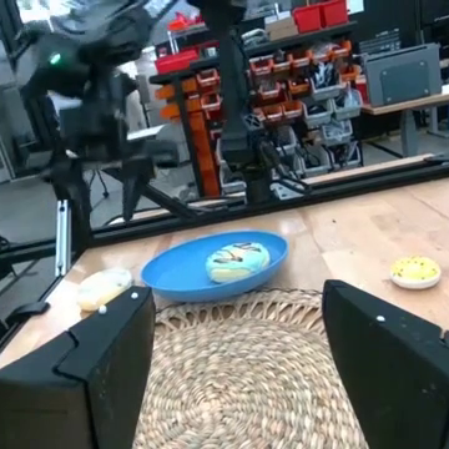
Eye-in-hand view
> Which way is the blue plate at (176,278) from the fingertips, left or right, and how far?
Close to 4.6 centimetres left.
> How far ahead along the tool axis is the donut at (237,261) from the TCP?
34.4 centimetres from the fingertips.
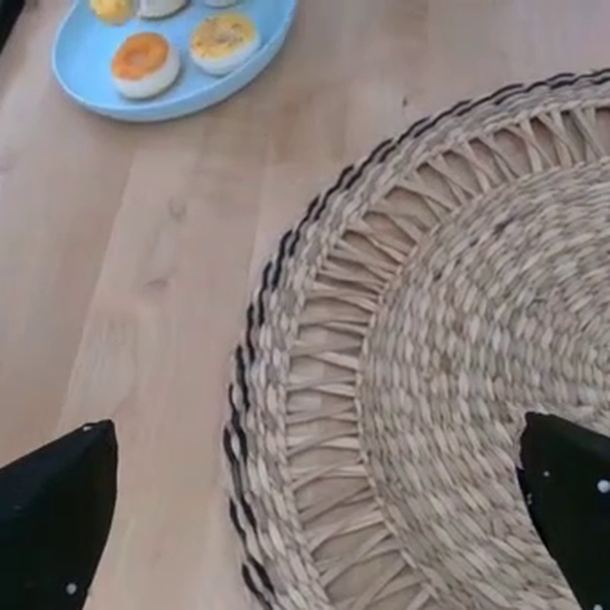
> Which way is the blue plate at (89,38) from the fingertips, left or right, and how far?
Close to 14.4 centimetres left.
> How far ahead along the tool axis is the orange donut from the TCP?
34.8 centimetres from the fingertips.
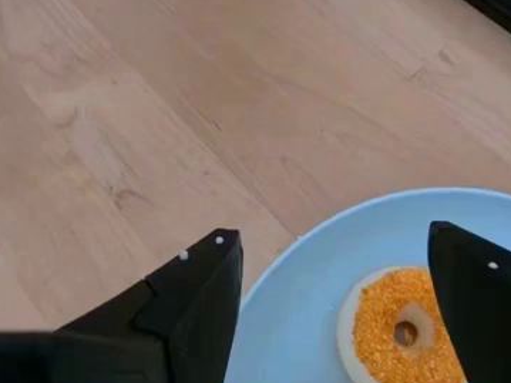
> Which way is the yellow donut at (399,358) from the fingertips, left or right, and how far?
Close to 2.4 centimetres right.
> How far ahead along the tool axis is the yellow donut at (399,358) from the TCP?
2.4 centimetres from the fingertips.
